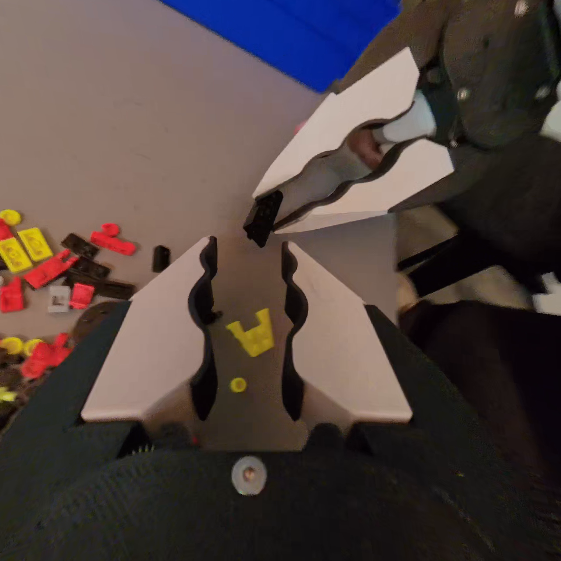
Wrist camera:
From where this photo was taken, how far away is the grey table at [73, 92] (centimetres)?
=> Approx. 17.4 centimetres.
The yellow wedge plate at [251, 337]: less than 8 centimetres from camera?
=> No.
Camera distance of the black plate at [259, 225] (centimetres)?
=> Approx. 15.8 centimetres.
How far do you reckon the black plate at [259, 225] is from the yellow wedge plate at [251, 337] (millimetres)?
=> Approx. 70 millimetres.
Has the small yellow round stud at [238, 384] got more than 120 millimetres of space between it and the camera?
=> Yes.
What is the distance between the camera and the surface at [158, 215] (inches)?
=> Approx. 7.1 inches.
